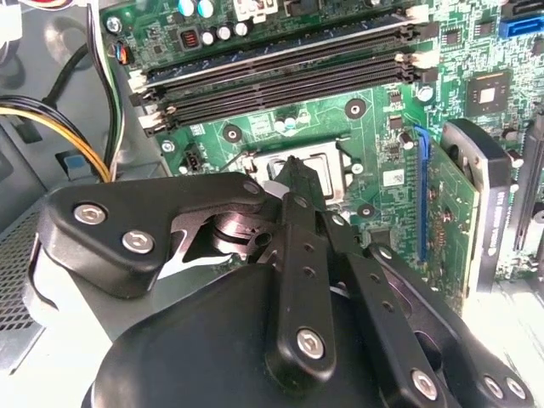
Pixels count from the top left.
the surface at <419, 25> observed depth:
155 millimetres.
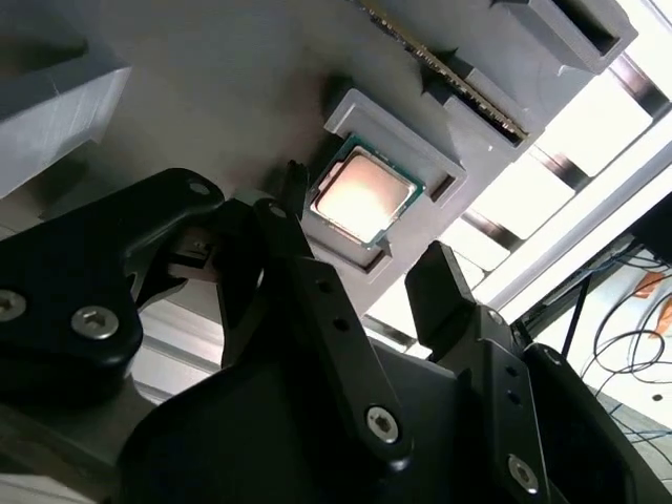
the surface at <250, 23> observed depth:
141 millimetres.
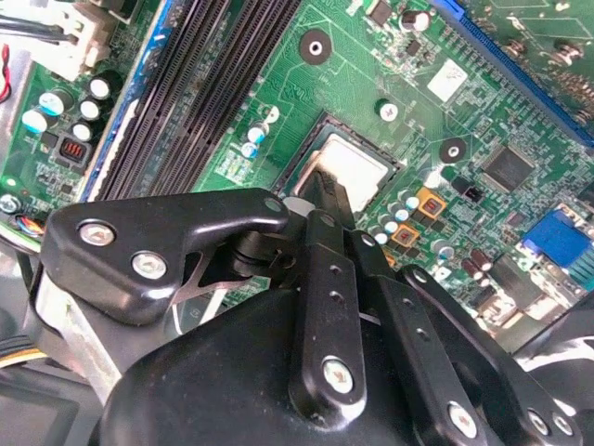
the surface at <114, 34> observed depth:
124 millimetres.
